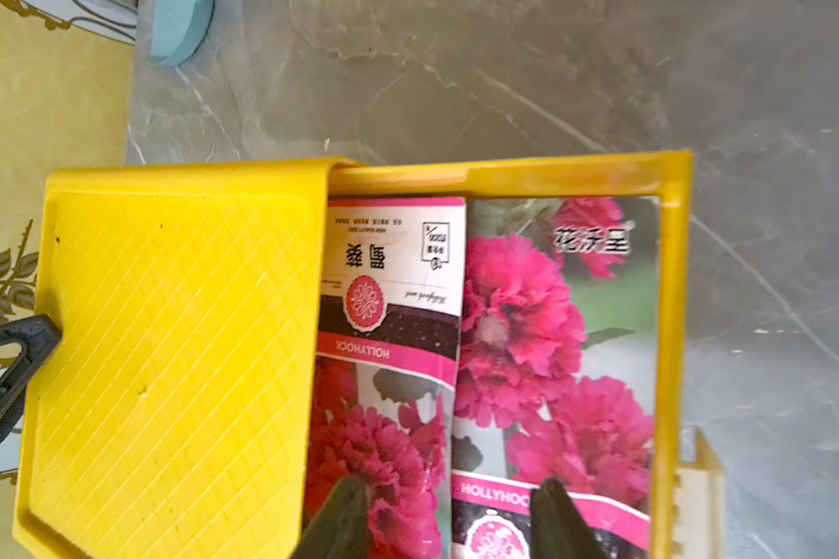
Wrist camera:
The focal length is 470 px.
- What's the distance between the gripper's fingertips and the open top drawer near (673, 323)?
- 10.3 centimetres
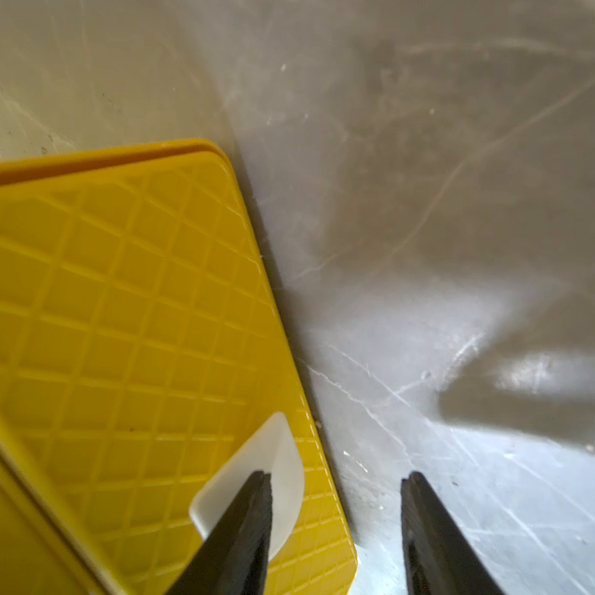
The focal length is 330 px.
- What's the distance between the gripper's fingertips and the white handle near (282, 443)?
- 2.2 centimetres
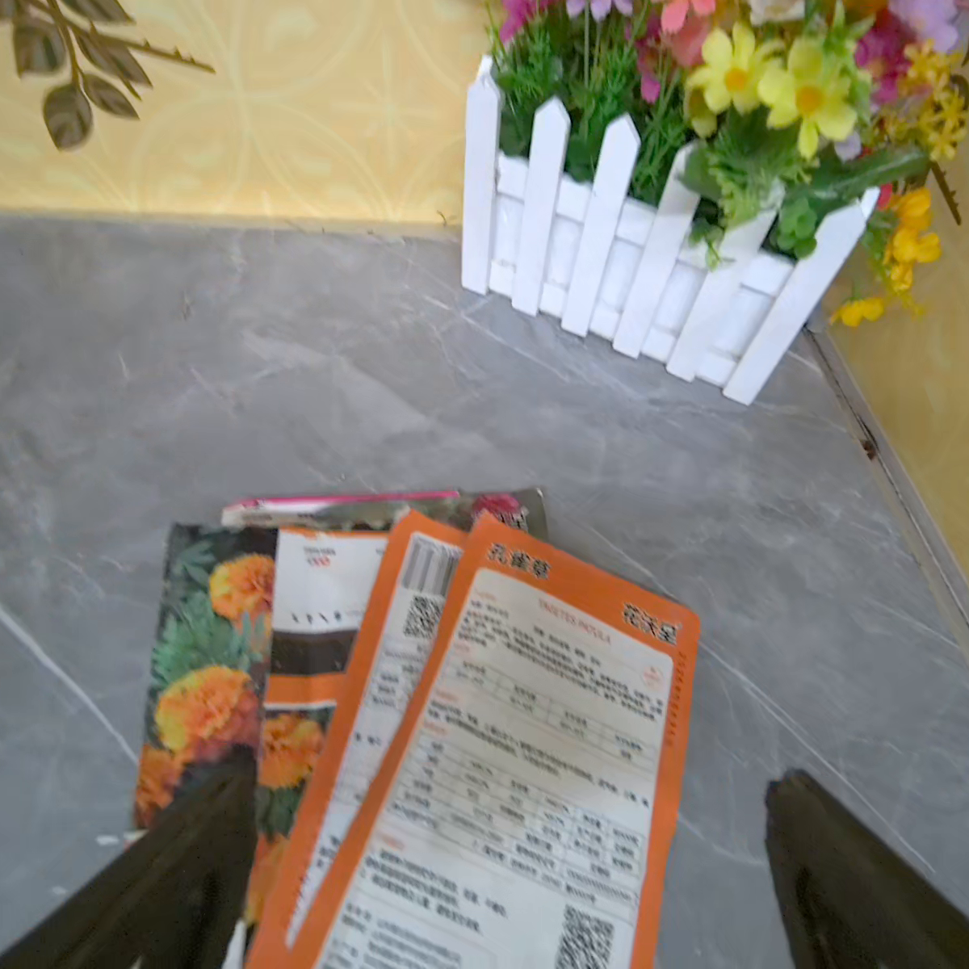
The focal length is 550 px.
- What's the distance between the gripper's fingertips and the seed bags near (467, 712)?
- 12.0 centimetres
